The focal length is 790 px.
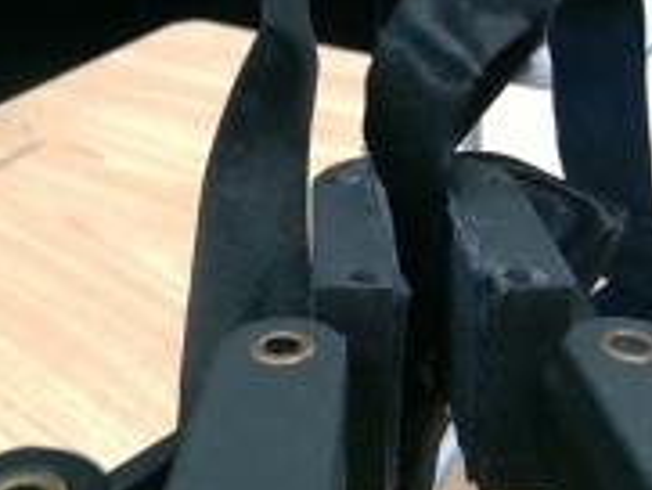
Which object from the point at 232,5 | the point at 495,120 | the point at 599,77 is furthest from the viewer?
the point at 232,5

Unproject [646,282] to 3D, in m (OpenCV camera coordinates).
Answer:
(0.070, 0.008, 0.169)

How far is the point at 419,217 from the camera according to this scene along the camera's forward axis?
96 millimetres

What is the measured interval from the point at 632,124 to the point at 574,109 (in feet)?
0.04

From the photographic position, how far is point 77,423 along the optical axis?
30.0cm

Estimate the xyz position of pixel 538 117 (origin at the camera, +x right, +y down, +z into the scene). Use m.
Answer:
(0.125, -0.076, 0.453)

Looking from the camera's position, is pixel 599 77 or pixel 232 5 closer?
pixel 599 77

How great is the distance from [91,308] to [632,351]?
0.31 metres

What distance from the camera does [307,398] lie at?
0.07 meters

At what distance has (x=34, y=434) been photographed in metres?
0.30

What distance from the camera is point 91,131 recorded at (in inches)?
19.48

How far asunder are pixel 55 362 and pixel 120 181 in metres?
0.14

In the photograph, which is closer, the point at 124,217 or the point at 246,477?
the point at 246,477

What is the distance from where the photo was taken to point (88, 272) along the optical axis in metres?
0.38

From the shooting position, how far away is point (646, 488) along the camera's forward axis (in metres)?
0.06

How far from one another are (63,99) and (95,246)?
191 mm

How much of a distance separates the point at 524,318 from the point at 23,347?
0.30 meters

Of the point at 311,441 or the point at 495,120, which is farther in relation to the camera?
the point at 495,120

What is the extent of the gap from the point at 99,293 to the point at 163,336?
47 mm

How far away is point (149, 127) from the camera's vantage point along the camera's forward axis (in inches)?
19.30

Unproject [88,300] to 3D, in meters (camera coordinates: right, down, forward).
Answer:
(-0.107, 0.025, 0.358)

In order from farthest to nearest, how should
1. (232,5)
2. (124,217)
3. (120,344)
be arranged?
(232,5) > (124,217) > (120,344)

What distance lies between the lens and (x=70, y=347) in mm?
335
